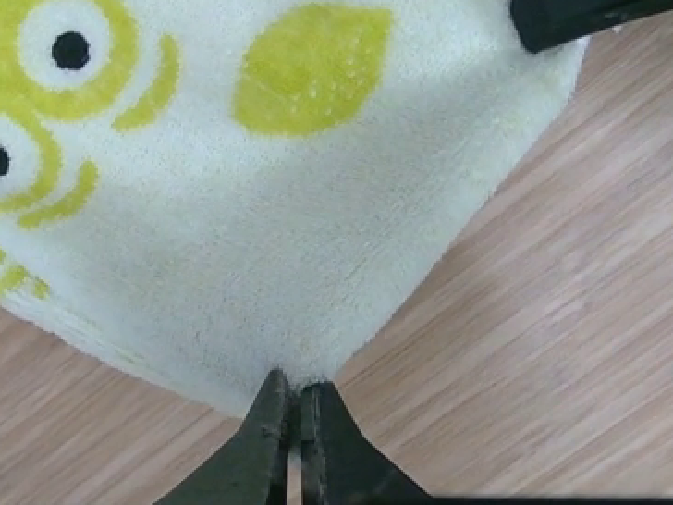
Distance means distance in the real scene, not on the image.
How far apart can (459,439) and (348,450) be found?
9.7cm

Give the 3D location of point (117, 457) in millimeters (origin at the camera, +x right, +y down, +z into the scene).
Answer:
(-61, 57, 197)

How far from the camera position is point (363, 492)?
8.4 centimetres

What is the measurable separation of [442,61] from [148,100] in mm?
71

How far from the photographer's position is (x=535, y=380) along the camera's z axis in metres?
0.187

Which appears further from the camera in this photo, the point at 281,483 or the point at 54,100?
the point at 54,100

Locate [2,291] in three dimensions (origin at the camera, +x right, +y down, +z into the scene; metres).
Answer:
(-0.086, 0.010, 0.184)

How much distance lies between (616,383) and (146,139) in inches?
5.24

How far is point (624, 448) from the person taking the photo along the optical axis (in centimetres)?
18.7

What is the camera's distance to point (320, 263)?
18.0cm

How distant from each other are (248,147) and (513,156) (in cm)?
6.4

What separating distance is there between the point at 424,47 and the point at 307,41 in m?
0.027

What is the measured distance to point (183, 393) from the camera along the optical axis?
0.614ft

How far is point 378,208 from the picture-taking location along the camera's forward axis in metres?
0.179

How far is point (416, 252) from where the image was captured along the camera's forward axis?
182 mm

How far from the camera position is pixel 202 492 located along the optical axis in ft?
0.277

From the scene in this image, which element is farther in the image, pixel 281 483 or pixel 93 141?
pixel 93 141

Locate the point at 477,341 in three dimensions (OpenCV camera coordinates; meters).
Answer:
(0.036, 0.023, 0.187)

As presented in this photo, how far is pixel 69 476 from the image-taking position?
199 mm

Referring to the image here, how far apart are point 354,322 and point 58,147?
3.36 inches
